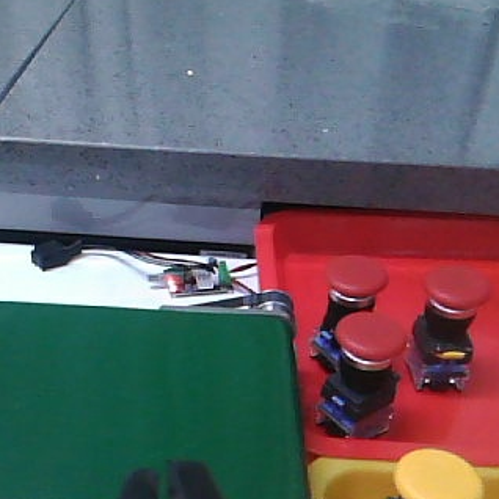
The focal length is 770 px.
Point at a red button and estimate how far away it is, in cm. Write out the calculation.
Pixel: (356, 275)
Edges: (328, 276), (386, 276)
Size in pixels = 386 − 328 = 58 px
Real size ≈ 3.4 cm
Depth = focal length × real size ÷ size in pixels = 770 × 3.4 ÷ 58 = 45.1 cm
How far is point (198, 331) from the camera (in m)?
0.44
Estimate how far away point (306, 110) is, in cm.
63.0
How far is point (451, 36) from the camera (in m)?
0.79
